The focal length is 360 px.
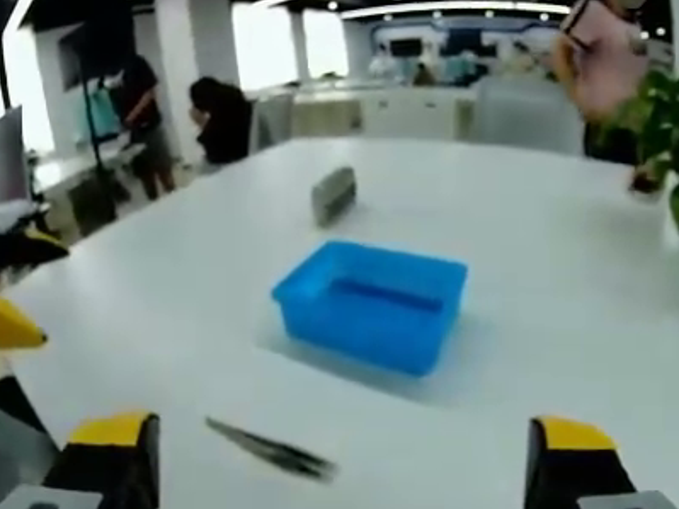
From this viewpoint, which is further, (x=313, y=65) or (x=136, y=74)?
(x=313, y=65)

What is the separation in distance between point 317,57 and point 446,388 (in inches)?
245.10

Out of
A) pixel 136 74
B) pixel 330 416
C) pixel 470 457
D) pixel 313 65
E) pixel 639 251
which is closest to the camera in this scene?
pixel 470 457

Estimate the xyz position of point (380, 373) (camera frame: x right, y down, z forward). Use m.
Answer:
(0.037, 0.109, 0.316)

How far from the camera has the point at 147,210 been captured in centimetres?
79.5

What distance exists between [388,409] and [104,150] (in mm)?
2572

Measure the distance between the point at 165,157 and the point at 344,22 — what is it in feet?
15.26

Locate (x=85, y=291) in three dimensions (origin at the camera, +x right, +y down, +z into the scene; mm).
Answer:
(-414, 65, 482)

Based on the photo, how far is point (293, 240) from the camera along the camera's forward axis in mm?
567

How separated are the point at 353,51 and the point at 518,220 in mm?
6116

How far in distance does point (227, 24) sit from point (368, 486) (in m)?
4.78

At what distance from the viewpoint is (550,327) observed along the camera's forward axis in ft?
1.09

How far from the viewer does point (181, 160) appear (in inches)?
168.14

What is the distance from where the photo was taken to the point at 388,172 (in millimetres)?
829

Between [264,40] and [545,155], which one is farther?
[264,40]

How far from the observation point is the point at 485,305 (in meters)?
0.38

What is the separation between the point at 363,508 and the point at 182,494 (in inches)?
5.34

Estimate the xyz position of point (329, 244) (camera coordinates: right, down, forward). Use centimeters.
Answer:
(-1.2, -1.2, 43.1)

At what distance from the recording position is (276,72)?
5.37 metres

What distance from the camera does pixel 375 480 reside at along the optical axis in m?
0.22

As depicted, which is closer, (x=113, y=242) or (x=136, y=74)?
(x=113, y=242)

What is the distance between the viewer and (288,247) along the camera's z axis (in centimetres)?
55.0

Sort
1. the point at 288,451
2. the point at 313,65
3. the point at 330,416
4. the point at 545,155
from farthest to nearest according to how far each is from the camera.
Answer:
1. the point at 313,65
2. the point at 545,155
3. the point at 330,416
4. the point at 288,451
